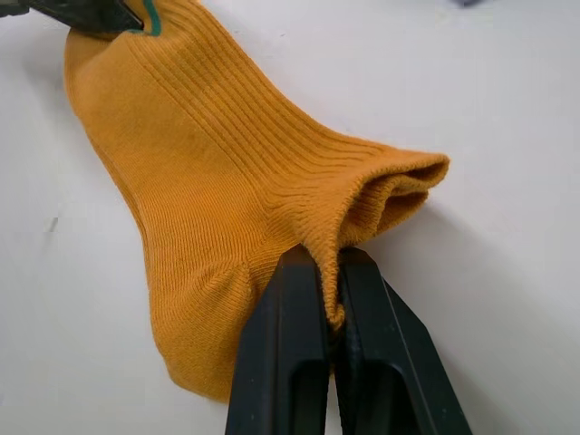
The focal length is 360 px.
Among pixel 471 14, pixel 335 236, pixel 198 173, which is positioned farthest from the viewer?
pixel 471 14

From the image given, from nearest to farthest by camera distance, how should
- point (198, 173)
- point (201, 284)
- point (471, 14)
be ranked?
point (201, 284) < point (198, 173) < point (471, 14)

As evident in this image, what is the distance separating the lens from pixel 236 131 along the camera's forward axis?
12.2 cm

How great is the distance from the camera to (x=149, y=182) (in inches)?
5.39

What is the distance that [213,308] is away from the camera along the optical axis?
0.297ft

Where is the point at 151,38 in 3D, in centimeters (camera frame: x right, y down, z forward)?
(-5.7, -7.4, 14.6)

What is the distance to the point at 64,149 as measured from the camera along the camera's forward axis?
183mm

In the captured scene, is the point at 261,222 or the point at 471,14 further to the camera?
the point at 471,14

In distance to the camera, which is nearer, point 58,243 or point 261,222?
point 261,222

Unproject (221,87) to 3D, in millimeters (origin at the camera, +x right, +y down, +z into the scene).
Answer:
(-25, -47, 129)

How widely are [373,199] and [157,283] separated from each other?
0.07 meters

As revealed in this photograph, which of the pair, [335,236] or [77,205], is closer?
[335,236]

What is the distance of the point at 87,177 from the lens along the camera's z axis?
0.547 feet

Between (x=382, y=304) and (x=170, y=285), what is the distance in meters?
0.06

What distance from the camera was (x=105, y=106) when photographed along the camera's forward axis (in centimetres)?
15.3

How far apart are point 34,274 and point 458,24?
22.3 centimetres

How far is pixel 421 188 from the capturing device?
0.306ft

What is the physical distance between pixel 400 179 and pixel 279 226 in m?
0.04

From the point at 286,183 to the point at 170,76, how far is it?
7.0 centimetres

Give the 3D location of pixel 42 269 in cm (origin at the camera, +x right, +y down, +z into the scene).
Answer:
(-10.8, 2.4, 15.3)

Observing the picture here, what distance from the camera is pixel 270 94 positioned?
0.396 feet

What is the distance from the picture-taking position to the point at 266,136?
11.8cm
